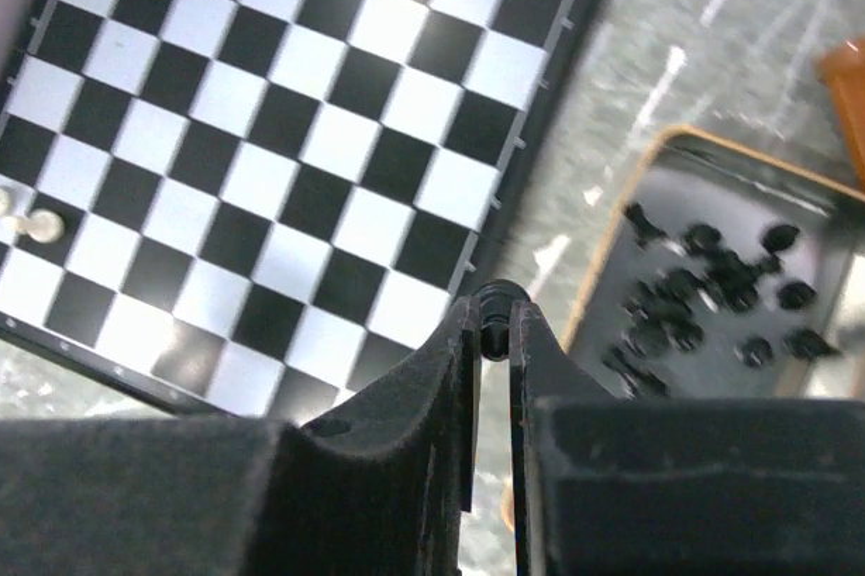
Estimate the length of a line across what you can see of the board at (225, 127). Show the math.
Physical span ≈ 27.5 cm
Endpoints: (17, 45), (499, 237)
Span in the image = √((499 − 17)² + (237 − 45)²) = 519 px
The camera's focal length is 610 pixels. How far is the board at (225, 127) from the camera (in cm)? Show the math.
Distance = focal length × physical span / span in the image = 610 × 27.5 / 519 = 32.3 cm
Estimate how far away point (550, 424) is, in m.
0.035
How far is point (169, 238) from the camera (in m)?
0.309
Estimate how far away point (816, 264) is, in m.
0.301
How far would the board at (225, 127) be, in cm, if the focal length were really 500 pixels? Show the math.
Distance = focal length × physical span / span in the image = 500 × 27.5 / 519 = 26.5 cm
